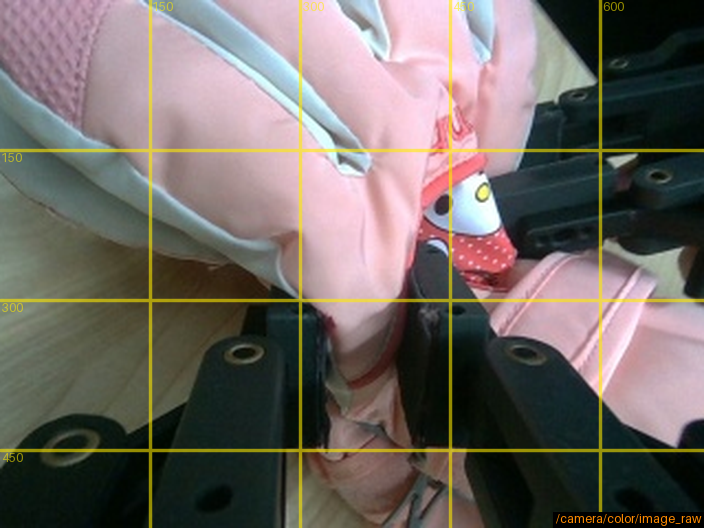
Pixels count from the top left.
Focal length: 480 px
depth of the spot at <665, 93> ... 0.14 m
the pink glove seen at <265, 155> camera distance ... 0.07 m
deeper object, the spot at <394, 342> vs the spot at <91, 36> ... the spot at <394, 342>
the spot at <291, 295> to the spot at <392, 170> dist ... 0.03 m
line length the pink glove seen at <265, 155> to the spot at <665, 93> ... 0.13 m
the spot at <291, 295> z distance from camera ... 0.08 m
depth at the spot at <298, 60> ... 0.07 m
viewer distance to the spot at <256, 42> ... 0.07 m
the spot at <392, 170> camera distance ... 0.08 m
